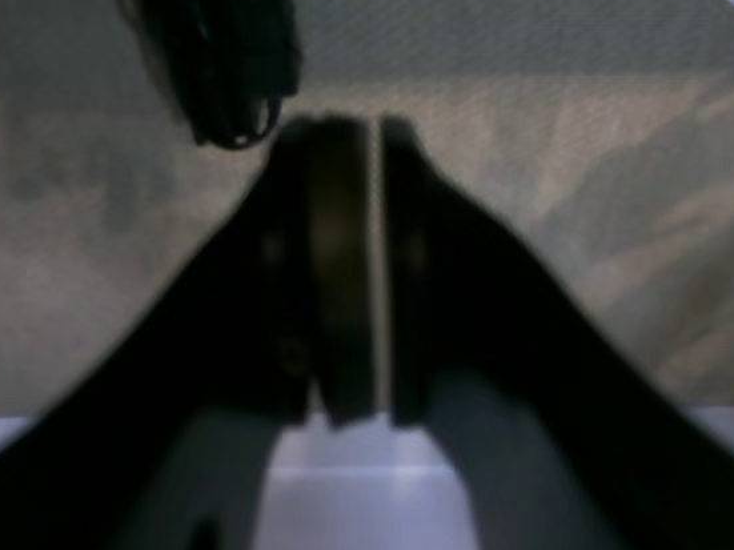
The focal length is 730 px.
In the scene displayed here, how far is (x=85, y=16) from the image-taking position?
0.637 metres

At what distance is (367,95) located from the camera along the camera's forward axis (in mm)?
715

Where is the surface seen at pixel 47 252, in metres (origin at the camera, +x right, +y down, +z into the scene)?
(-0.375, -0.028, 0.860)

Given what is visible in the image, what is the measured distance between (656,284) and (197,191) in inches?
23.01

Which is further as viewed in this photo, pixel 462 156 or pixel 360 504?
pixel 360 504

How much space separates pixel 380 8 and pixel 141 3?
0.206 metres

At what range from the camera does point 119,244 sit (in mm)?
856

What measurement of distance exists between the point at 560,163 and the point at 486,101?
4.75 inches

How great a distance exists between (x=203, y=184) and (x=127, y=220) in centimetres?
10.8

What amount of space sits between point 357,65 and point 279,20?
4.35 inches

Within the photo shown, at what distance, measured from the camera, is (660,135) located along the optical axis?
0.754 m

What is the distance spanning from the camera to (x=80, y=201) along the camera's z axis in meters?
0.803

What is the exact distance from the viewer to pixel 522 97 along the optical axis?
720mm

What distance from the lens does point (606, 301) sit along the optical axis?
3.158 ft

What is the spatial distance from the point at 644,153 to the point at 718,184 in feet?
0.348

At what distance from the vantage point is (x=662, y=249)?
88.7 centimetres

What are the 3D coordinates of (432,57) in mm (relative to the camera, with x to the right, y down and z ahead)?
(63, -207, 683)

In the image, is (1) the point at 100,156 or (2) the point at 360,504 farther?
(2) the point at 360,504

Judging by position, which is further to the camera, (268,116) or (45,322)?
(45,322)

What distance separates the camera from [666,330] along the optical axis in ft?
3.336

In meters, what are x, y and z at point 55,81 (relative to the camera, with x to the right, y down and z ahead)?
(-0.297, -0.185, 0.686)
